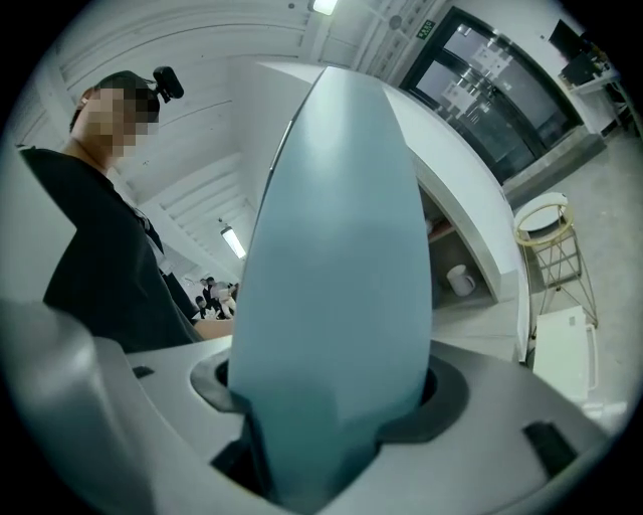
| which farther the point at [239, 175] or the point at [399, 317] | point at [239, 175] |
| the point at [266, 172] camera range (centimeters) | 125.5 |
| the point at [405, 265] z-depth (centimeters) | 7.0 |
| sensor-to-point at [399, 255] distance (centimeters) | 7.1 |
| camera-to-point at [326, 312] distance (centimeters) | 6.1 |
